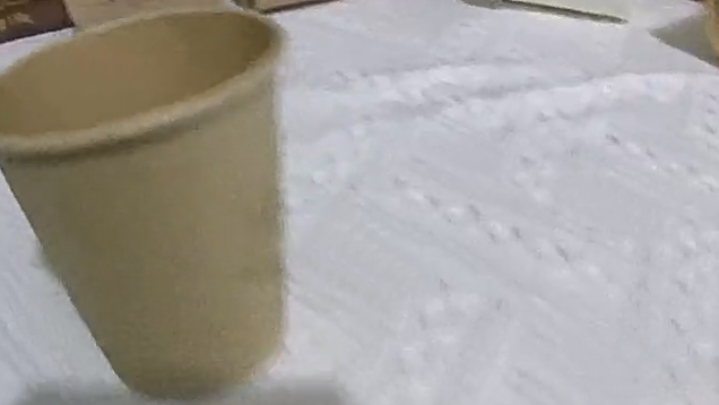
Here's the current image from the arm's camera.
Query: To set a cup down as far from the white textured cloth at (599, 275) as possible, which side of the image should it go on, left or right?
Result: left
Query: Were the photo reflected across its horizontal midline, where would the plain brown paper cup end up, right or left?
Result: left
